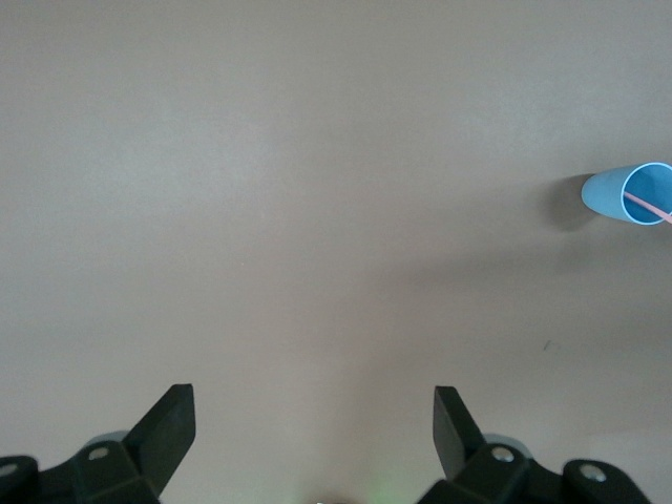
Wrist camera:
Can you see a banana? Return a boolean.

False

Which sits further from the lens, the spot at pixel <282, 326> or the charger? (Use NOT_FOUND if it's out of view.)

NOT_FOUND

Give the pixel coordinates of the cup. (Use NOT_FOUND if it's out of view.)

<616, 195>

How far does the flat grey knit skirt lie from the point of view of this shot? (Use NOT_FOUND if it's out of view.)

NOT_FOUND

